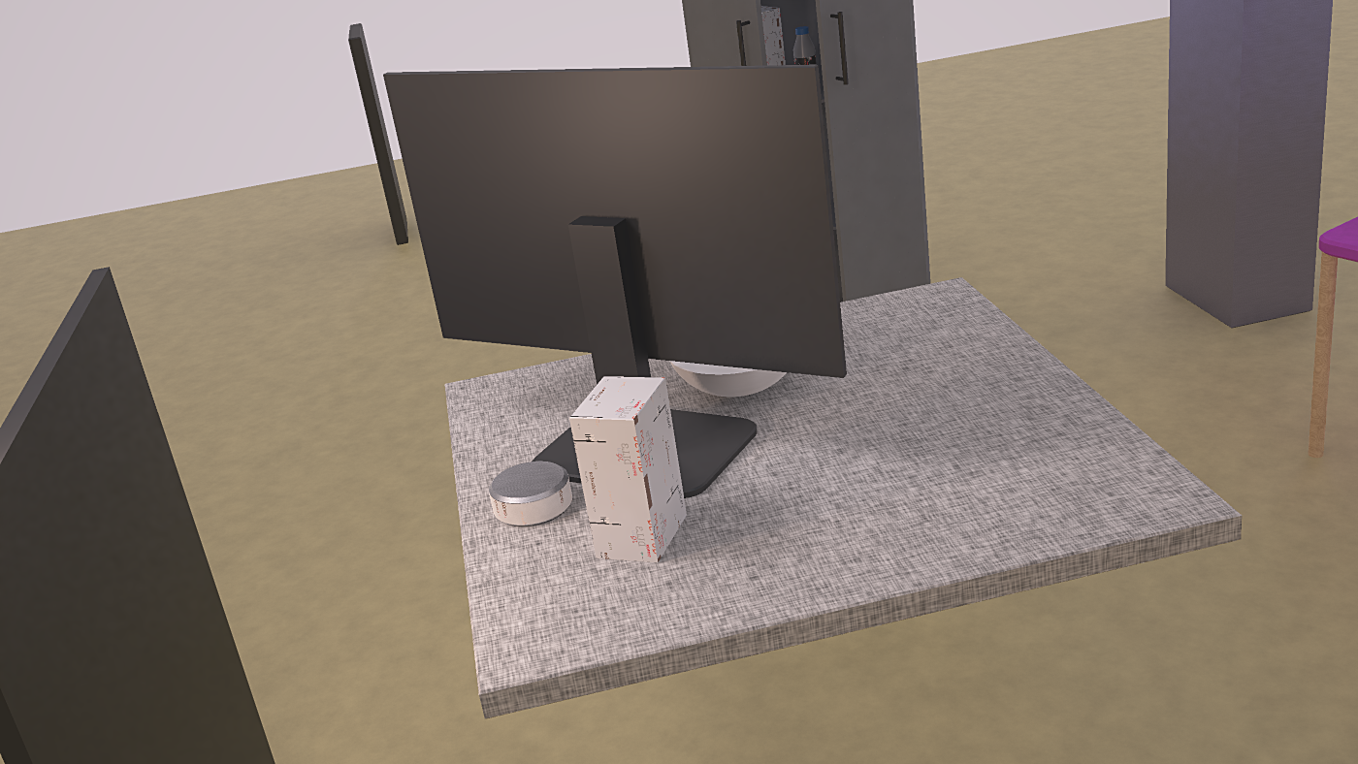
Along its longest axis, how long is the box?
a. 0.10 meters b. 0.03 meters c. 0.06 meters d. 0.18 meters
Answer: d
